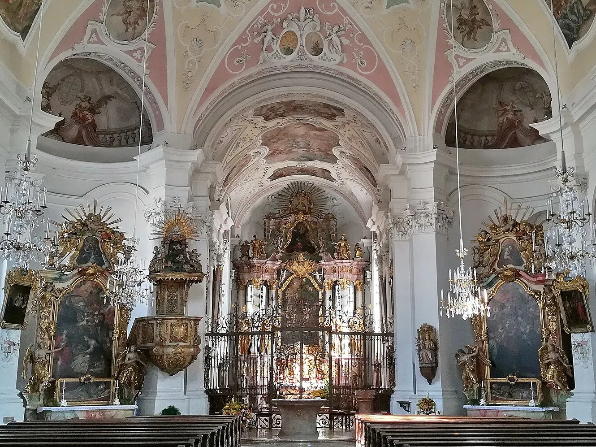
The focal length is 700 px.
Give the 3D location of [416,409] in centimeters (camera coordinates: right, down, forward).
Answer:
(238, 371, 1399)

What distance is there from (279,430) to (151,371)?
4030 millimetres

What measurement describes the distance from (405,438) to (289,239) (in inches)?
783

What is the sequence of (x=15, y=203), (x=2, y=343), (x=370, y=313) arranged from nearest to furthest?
1. (x=15, y=203)
2. (x=2, y=343)
3. (x=370, y=313)

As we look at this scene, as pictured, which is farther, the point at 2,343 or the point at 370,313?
the point at 370,313

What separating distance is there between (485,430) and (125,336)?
8335mm

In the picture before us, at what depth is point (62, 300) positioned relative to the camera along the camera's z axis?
44.9ft

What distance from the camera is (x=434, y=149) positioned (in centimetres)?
1465

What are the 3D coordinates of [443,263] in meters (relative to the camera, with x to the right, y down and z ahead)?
(3.06, 0.85, 14.61)

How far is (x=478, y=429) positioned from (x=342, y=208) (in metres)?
20.0

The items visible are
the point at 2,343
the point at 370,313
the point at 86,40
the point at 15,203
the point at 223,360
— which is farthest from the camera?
the point at 370,313

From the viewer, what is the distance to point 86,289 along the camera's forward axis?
14.0 meters

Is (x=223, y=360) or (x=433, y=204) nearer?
(x=433, y=204)

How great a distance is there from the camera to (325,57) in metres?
15.0

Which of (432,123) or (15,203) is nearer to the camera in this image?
(15,203)

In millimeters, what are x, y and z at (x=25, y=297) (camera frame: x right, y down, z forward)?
(-4371, 1184, 11406)

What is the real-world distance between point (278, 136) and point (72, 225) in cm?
824

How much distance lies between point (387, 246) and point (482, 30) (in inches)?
275

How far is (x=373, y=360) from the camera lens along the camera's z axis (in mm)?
21577

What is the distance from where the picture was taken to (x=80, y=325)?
13909mm

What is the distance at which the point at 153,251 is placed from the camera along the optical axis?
14426 mm

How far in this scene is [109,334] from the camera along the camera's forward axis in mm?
14101

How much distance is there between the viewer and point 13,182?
11.6m
